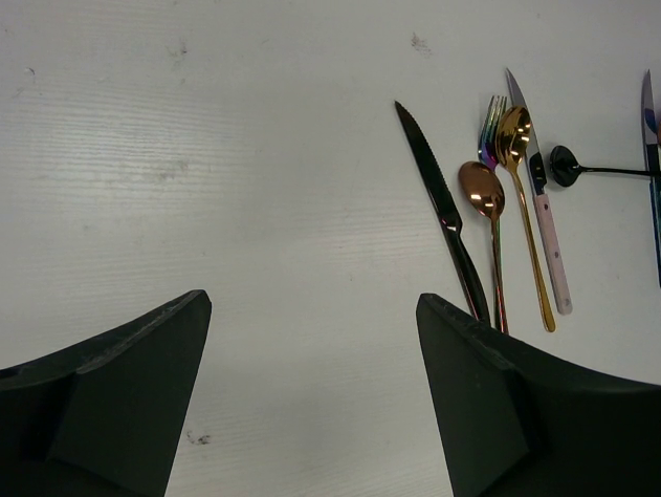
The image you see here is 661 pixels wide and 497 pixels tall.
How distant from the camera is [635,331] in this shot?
415 millimetres

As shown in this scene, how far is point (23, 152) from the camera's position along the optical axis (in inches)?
10.04

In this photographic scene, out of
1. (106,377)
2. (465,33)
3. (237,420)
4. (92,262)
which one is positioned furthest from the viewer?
(465,33)

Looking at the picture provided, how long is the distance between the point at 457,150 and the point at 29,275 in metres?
0.332

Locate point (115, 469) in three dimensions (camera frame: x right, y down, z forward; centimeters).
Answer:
(-4.6, 4.7, 8.5)

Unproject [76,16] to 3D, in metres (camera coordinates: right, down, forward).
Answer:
(-0.167, -0.153, 0.268)

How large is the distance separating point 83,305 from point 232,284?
0.314ft

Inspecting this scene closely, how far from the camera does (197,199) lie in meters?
0.287

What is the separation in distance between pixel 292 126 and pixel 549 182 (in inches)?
9.84

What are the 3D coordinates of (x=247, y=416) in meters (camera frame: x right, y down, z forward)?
(-0.059, 0.121, 0.291)

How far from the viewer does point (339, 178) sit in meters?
0.321

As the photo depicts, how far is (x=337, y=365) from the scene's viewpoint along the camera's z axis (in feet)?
1.030

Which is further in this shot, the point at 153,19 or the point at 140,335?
the point at 153,19

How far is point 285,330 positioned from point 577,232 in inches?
11.78

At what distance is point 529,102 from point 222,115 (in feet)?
0.926

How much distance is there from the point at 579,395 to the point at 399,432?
0.993ft

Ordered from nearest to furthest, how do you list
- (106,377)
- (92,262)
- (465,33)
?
(106,377)
(92,262)
(465,33)

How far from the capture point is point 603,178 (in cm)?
41.0

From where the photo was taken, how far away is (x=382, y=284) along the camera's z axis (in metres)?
0.329

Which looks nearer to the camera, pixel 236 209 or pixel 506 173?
pixel 236 209

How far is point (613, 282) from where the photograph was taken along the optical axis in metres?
0.409

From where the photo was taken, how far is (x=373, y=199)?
329 mm

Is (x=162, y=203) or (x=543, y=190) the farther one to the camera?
(x=543, y=190)
